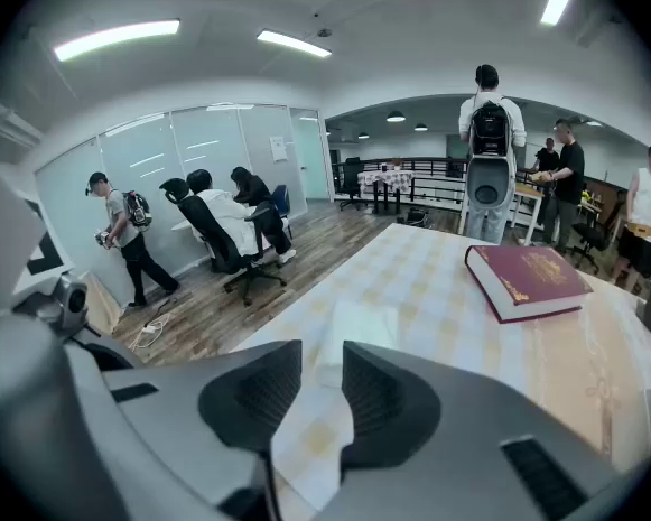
please estimate depth for point column 238, row 149
Answer in feet. Round it. Tell me briefly. -> Looks like 8 feet.
closest to cam between point column 277, row 242 and point column 479, row 295? Tell me briefly. -> Point column 479, row 295, by the look of it.
distance camera point column 450, row 267
Answer in feet. Round it. Tell me briefly. -> I'd estimate 1 foot.
Point column 319, row 112 further away than point column 278, row 278? Return a boolean. -> True
